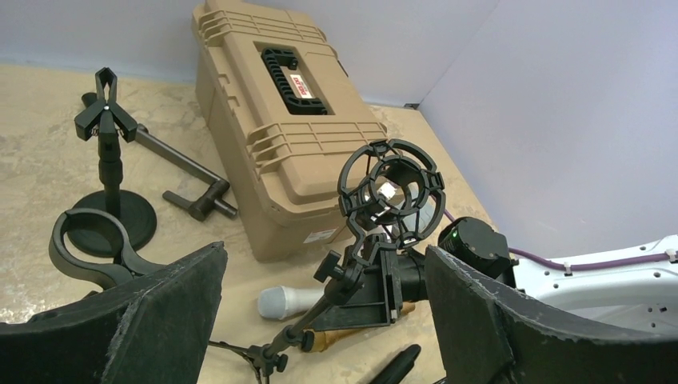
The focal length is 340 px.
- lateral correction for the silver-headed microphone: left
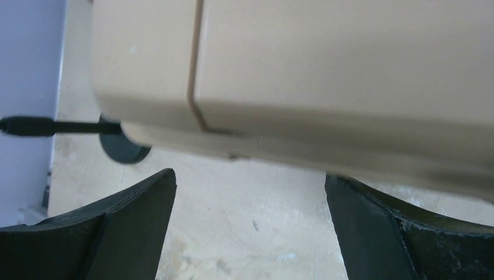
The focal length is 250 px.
- lateral correction for the tan hard plastic case at pixel (x=326, y=70): right
